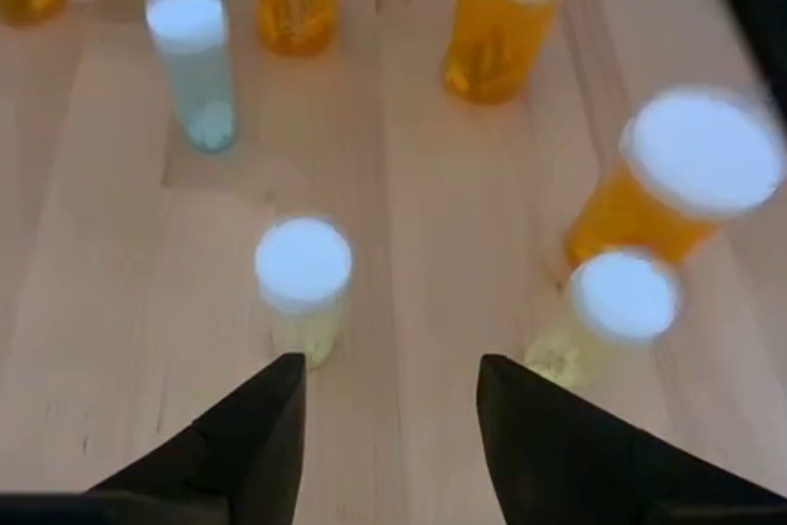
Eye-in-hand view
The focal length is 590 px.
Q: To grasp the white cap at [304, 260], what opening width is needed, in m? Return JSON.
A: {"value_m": 0.026}
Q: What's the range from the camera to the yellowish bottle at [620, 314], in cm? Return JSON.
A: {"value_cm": 15.8}
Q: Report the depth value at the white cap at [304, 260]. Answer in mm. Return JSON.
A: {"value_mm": 159}
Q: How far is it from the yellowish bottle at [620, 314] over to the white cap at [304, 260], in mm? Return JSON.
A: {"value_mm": 87}
